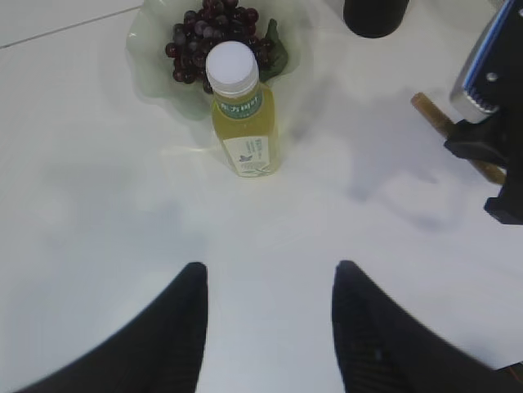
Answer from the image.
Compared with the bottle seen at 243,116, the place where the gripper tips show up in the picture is lower.
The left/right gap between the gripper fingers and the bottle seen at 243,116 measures 2.0 cm to the left.
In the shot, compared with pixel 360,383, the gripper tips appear higher.
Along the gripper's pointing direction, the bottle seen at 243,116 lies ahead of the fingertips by 25.2 cm.
